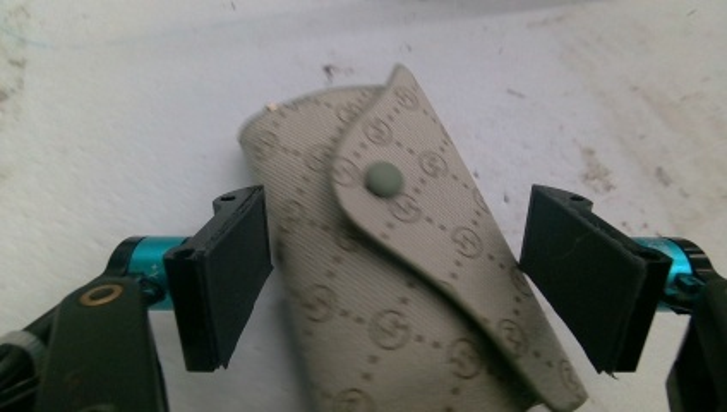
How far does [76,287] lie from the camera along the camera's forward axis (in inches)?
4.04

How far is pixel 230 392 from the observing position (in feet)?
0.32

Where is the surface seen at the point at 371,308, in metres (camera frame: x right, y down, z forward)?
(0.002, 0.023, 0.086)

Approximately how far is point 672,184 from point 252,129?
0.17 m

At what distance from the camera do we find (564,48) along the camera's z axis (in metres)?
0.20

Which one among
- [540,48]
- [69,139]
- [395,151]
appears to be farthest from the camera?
[540,48]

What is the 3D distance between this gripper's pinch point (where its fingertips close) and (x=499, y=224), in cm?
4.5

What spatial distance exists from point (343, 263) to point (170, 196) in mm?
68

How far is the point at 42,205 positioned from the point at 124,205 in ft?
0.08

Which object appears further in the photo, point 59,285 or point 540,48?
point 540,48

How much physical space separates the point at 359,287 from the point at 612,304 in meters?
0.05

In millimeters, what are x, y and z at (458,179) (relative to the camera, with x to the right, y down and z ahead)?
(27, -8, 106)

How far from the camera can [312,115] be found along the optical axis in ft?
0.36

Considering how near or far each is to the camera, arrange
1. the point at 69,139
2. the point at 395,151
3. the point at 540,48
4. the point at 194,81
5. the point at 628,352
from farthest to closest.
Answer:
the point at 540,48 > the point at 194,81 > the point at 69,139 > the point at 395,151 > the point at 628,352

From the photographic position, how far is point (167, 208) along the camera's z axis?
0.12 m

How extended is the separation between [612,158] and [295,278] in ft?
0.48

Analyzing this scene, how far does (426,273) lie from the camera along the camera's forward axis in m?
0.09

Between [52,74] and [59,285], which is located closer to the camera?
[59,285]

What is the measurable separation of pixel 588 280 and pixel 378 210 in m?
0.05

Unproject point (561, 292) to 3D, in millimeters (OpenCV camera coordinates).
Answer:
(45, 19, 83)

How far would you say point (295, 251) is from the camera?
9.3 cm

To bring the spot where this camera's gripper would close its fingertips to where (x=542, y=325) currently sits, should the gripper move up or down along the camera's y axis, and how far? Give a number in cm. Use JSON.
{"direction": "down", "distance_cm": 2.2}

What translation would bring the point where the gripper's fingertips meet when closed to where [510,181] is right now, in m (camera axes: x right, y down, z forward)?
(0.047, -0.017, 0.031)

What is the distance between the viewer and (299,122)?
0.357ft

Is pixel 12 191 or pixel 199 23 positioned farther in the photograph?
pixel 199 23

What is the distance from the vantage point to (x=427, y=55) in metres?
0.17

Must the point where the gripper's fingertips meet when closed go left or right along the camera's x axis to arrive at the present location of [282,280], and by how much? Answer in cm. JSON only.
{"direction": "left", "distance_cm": 3.0}
